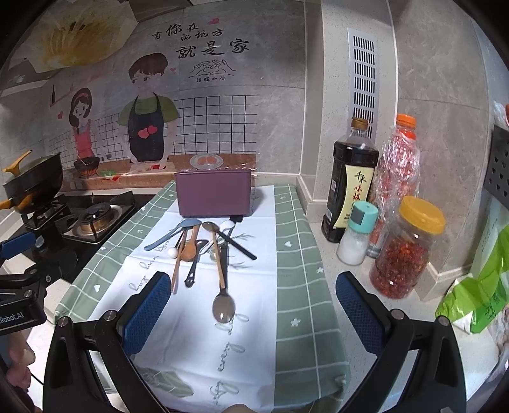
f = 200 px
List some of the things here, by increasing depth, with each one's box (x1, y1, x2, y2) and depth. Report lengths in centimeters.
- green tablecloth: [55, 182, 350, 412]; 15.6 cm
- jar with yellow lid: [370, 196, 446, 299]; 23.2 cm
- metal spoon: [212, 244, 235, 324]; 26.3 cm
- bottle with orange cap: [366, 114, 420, 258]; 26.4 cm
- dark soy sauce bottle: [321, 117, 379, 243]; 30.9 cm
- salt shaker: [336, 201, 378, 265]; 33.0 cm
- metal spoon: [168, 230, 183, 259]; 35.1 cm
- wooden spoon: [181, 225, 200, 262]; 35.7 cm
- metal spoon: [202, 221, 257, 260]; 44.3 cm
- blue spoon: [144, 218, 202, 251]; 44.8 cm
- metal spoon: [200, 220, 236, 254]; 45.2 cm
- purple storage box: [175, 169, 251, 218]; 45.4 cm

